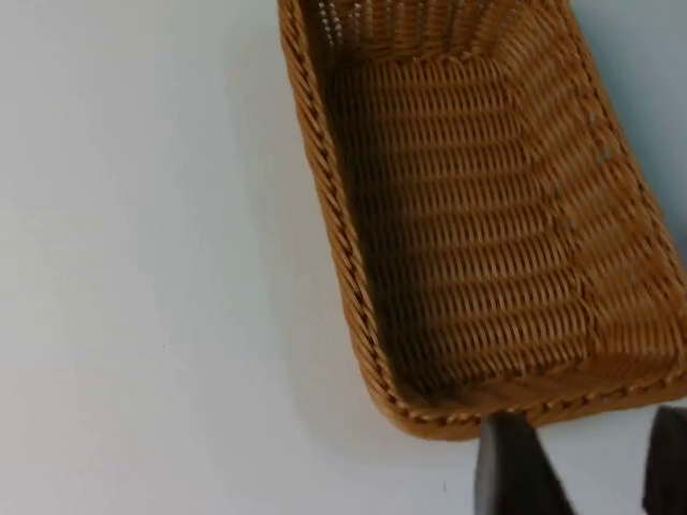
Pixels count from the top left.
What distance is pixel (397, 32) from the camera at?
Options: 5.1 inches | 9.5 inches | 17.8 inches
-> 17.8 inches
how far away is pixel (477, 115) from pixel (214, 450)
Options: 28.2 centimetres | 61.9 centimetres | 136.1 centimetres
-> 28.2 centimetres
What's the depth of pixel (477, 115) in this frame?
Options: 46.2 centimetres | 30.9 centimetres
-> 46.2 centimetres
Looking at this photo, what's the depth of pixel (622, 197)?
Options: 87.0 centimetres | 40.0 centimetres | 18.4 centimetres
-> 40.0 centimetres
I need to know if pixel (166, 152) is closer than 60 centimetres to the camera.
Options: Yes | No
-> Yes
